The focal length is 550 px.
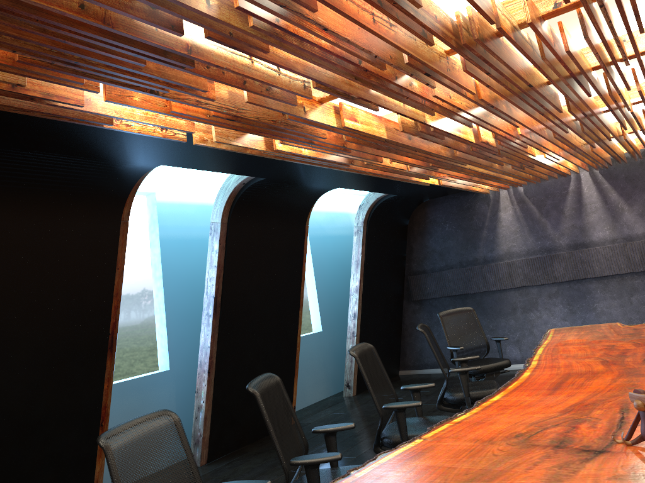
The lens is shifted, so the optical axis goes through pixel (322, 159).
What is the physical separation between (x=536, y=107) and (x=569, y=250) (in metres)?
5.11

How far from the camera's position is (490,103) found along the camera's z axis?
427cm

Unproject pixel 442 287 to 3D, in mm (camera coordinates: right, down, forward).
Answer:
(2163, 2328, 9958)

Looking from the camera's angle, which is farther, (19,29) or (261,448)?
(261,448)

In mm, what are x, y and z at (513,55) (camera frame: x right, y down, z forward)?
(1282, -695, 3716)

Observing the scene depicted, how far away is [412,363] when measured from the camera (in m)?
10.1

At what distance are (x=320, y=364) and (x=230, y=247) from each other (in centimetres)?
374

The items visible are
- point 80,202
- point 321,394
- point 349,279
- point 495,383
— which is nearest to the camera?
point 80,202

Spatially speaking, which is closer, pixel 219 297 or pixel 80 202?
pixel 80 202

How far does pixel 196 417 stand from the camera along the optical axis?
6330 millimetres

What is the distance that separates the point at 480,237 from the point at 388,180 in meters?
3.06

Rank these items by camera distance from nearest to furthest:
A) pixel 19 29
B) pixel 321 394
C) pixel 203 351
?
pixel 19 29 < pixel 203 351 < pixel 321 394

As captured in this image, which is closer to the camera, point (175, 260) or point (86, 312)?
point (86, 312)

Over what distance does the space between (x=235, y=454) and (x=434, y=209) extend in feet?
18.0

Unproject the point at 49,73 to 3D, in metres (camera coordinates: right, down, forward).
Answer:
(-1.33, -0.42, 2.70)

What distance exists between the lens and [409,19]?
282 centimetres

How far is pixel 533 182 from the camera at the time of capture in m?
9.07

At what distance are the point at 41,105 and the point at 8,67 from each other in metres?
0.56

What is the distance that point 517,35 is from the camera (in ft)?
10.8

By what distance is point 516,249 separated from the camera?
30.6 feet

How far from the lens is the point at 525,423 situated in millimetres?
3085

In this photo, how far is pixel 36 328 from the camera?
4654 millimetres

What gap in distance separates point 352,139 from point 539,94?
155 cm
